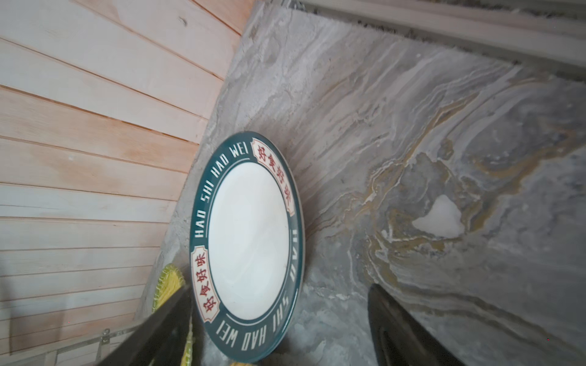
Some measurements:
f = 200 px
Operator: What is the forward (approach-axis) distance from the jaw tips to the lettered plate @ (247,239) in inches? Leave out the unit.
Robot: 4.7
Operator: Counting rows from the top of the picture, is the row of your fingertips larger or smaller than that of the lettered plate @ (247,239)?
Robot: larger
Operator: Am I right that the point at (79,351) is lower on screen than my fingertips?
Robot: yes
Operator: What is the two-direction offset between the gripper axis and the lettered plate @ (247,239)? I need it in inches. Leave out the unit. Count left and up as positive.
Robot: [1.6, -2.9]
